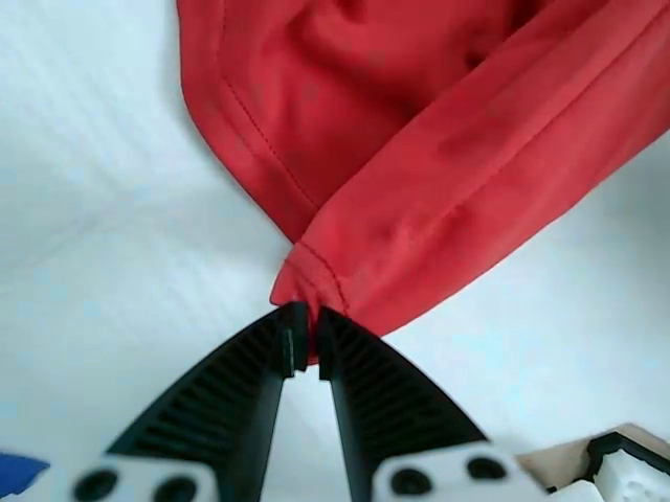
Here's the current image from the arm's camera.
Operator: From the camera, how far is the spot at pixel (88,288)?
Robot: 20.4 cm.
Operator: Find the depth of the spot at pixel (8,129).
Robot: 17.7 cm.
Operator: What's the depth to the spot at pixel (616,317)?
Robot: 21.3 cm.
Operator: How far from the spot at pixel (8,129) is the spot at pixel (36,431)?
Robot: 15.1 cm.
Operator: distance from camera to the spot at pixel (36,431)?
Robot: 23.7 cm.
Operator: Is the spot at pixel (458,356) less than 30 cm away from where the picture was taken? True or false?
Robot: True.
